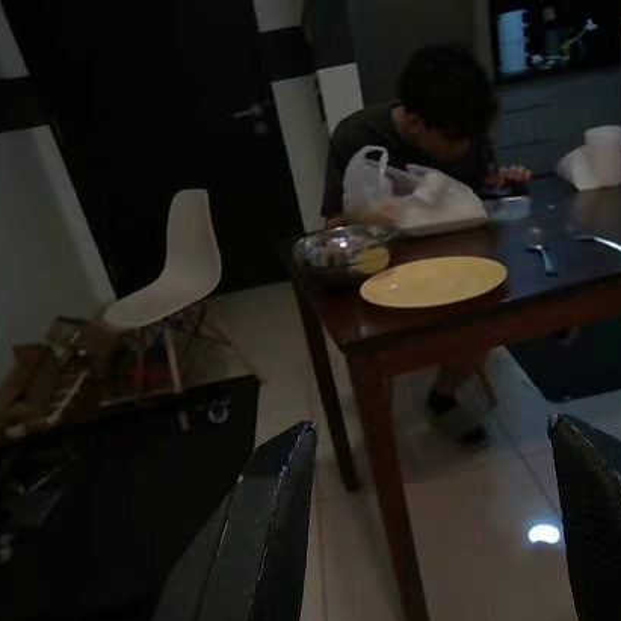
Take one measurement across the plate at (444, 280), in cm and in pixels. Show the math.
Physical size ≈ 20.6 cm
Opposite edges: (361, 291), (506, 273)
Size in the image = √((506 - 361)² + (291 - 273)²) = 146 px
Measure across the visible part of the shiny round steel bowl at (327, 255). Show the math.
Physical size ≈ 15.1 cm
Opposite edges: (293, 255), (389, 255)
Size in the image = 389 - 293 = 96 px
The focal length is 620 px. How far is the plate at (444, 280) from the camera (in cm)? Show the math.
Depth = focal length × physical size / size in the image = 620 × 20.6 / 146 = 87.5 cm
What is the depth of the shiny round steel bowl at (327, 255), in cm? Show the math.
Depth = focal length × physical size / size in the image = 620 × 15.1 / 96 = 97.5 cm
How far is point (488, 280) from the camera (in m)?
0.861
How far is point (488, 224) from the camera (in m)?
1.149
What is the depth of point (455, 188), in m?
1.140
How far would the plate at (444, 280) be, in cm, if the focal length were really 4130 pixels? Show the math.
Depth = focal length × physical size / size in the image = 4130 × 20.6 / 146 = 582.7 cm
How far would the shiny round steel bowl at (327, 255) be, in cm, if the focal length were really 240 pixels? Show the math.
Depth = focal length × physical size / size in the image = 240 × 15.1 / 96 = 37.8 cm
